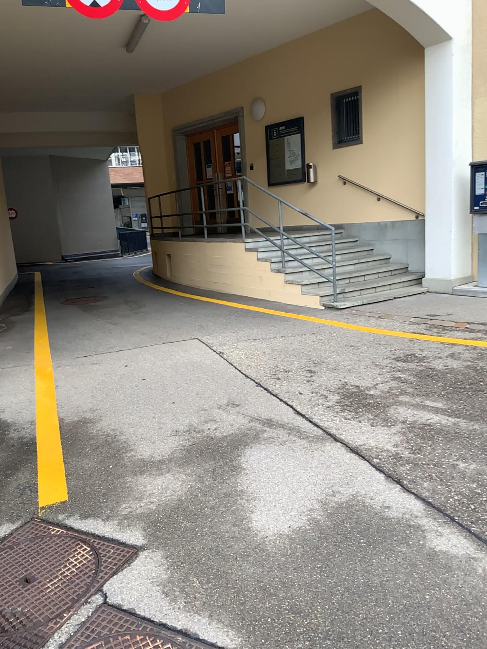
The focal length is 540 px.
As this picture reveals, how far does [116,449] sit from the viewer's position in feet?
11.5

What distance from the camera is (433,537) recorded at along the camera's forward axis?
244 centimetres

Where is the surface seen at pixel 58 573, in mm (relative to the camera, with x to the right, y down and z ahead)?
(-813, 1130, 2383)

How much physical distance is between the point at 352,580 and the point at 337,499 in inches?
23.9

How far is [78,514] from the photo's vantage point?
281 centimetres

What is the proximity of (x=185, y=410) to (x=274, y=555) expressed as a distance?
178 centimetres

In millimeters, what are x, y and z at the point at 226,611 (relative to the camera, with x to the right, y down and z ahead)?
(-65, 1137, 2088)

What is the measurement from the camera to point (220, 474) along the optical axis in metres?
3.11

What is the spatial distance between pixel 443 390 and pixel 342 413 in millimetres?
888

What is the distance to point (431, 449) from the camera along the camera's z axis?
10.6 ft

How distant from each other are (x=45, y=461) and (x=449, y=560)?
6.55ft

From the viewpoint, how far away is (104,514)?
279cm

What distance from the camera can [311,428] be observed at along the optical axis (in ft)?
11.8

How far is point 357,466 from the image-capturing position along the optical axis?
10.2 feet

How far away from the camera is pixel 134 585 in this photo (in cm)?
226

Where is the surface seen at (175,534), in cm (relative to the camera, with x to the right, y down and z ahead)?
(-32, 104, 258)

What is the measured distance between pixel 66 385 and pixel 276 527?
2.74 meters
